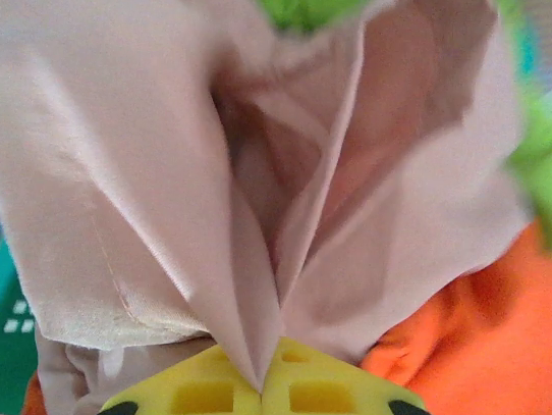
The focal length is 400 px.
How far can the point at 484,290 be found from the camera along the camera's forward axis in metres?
0.17

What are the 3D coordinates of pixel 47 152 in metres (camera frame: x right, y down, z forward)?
(-0.045, -0.011, 0.076)

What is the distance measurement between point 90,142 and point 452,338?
14.4 centimetres

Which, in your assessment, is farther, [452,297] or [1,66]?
[452,297]

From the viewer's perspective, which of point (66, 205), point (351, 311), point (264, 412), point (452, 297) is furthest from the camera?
point (452, 297)

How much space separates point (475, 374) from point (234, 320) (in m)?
0.12

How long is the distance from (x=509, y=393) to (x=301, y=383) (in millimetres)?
125

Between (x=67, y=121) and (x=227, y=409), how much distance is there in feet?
0.20

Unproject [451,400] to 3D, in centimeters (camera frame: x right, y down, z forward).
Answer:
(6.5, 7.1, 14.9)

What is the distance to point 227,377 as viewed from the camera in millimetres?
71

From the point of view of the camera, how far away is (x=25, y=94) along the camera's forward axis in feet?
0.24

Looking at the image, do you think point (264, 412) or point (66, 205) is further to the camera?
point (66, 205)

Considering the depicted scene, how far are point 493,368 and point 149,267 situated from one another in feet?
0.46

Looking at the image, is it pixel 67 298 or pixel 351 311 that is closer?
pixel 67 298

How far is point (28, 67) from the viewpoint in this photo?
0.07m

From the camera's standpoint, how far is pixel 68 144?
7.5 centimetres

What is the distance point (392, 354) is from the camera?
0.14 m

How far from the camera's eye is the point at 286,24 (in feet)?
0.85

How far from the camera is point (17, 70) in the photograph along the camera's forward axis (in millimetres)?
71

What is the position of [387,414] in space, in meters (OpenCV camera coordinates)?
(0.017, 0.031, 0.060)

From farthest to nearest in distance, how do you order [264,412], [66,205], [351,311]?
[351,311], [66,205], [264,412]

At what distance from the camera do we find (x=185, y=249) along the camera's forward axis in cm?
7.6
